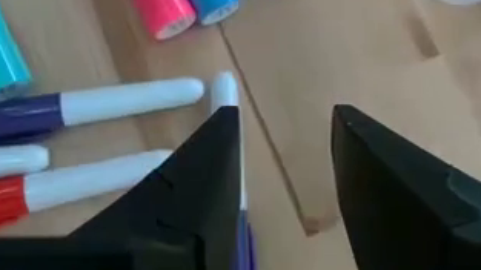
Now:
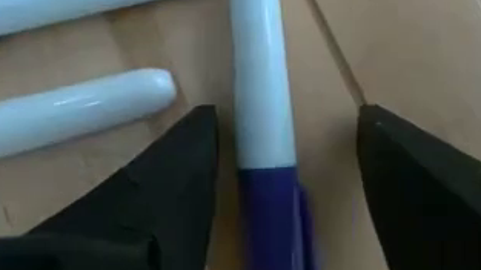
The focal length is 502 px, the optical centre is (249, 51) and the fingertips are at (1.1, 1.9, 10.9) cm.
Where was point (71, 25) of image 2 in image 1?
[111, 122]
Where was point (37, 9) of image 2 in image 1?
[95, 110]
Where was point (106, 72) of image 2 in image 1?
[134, 151]
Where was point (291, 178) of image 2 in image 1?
[244, 218]
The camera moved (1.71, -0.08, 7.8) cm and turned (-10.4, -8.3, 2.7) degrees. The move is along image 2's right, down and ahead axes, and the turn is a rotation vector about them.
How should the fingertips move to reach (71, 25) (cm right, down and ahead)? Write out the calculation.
Match in image 1: (111, 122)
Lens distortion: small
Without the rotation = (111, 122) rotated by (10.4, 8.3, -2.7) degrees = (189, 34)
Parallax in x = 189 - 71 = 118 px
Pixels from centre = 189 - 249 = -60 px
Depth = (focal length × move right - pixels from centre × move ahead) / parallax = (502 × 1.71 - (-60) × 7.8) / 118 = (858.42 - (-468)) / 118 = 1326.42 / 118 = 11.2 cm
Right of the camera = (x - centre x) × depth / focal length = (71 - 249) × 11.2 / 502 = -4.0 cm
Down from the camera = (y - centre y) × depth / focal length = (25 - 51) × 11.2 / 502 = -0.6 cm
From the fingertips = (right, down, depth) - fingertips = (-4.0, -0.6, 11.2) - (1.1, 1.9, 10.9) = (-5.1, -2.5, 0.3) cm
Between the fingers? no
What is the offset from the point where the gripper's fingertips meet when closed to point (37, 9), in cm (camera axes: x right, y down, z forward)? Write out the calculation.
Match in image 1: (95, 110)
Lens distortion: small
Without the rotation = (95, 110) rotated by (10.4, 8.3, -2.7) degrees = (173, 23)
Parallax in x = 173 - 37 = 136 px
Pixels from centre = 173 - 249 = -76 px
Depth = (focal length × move right - pixels from centre × move ahead) / parallax = (502 × 1.71 - (-76) × 7.8) / 136 = (858.42 - (-592.8)) / 136 = 1451.22 / 136 = 10.7 cm
Right of the camera = (x - centre x) × depth / focal length = (37 - 249) × 10.7 / 502 = -4.5 cm
Down from the camera = (y - centre y) × depth / focal length = (9 - 51) × 10.7 / 502 = -0.9 cm
From the fingertips = (right, down, depth) - fingertips = (-4.5, -0.9, 10.7) - (1.1, 1.9, 10.9) = (-5.6, -2.8, -0.2) cm
Between the fingers? no
